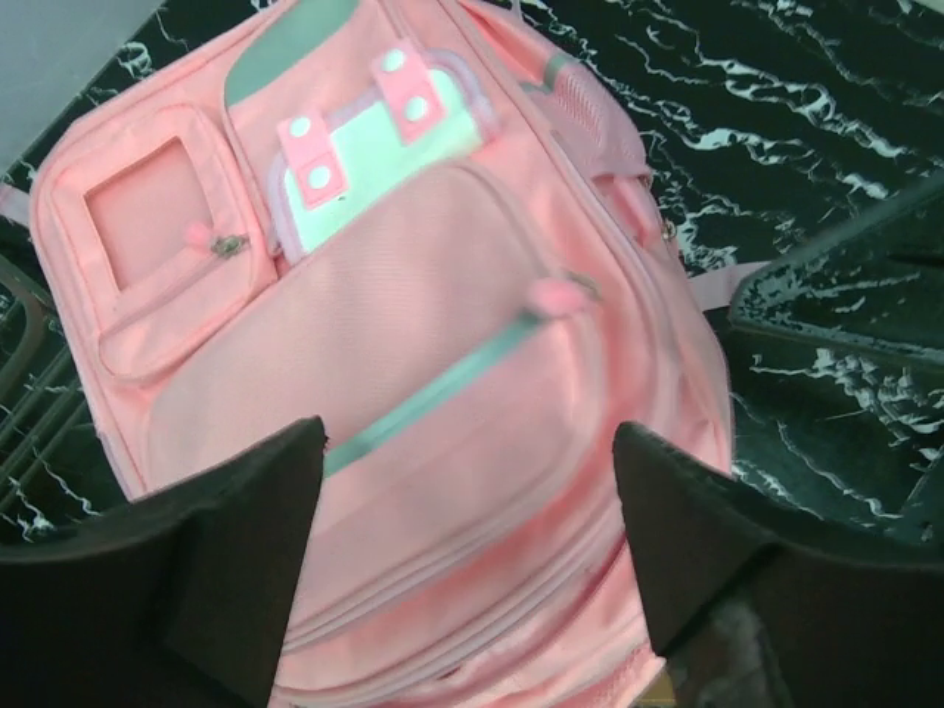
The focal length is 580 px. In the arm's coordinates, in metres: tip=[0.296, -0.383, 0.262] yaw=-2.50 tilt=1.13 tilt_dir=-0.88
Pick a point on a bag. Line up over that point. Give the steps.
Bag: at (372, 217)
Spot straight below the gripper: (490, 461)
Error right in the picture: about -0.055 m
Error up in the picture: about 0.111 m
Picture right, in the arm's axes = (cos(yaw), sin(yaw)) = (cos(-2.50), sin(-2.50)) = (-0.801, -0.598)
Picture up, in the arm's axes = (-sin(yaw), cos(yaw)) = (0.598, -0.801)
Move = error right * picture right + error up * picture up = -0.055 * (-0.801, -0.598) + 0.111 * (0.598, -0.801) = (0.110, -0.056) m
Target = tip + move = (0.296, -0.383) + (0.110, -0.056) = (0.406, -0.439) m
Length of the move = sqrt(0.110^2 + (-0.056)^2) = 0.123 m
Lined up to begin with (within 0.02 m)? 0.123 >= 0.02, so no
